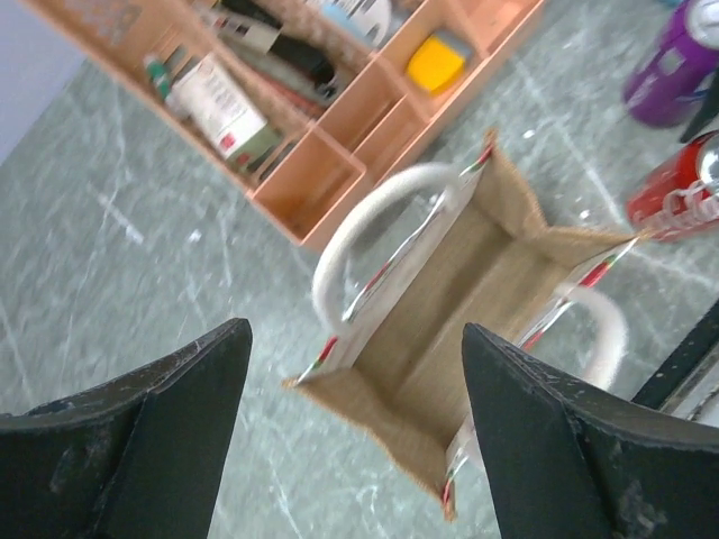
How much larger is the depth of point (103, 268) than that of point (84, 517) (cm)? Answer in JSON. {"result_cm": 43.3}
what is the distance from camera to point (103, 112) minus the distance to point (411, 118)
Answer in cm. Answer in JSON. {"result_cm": 9.3}
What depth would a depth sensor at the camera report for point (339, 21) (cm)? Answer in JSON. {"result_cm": 40.5}
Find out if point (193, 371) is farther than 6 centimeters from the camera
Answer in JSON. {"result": true}
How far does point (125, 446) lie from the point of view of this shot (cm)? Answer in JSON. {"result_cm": 7.0}
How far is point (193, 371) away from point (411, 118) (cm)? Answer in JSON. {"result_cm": 38.3}
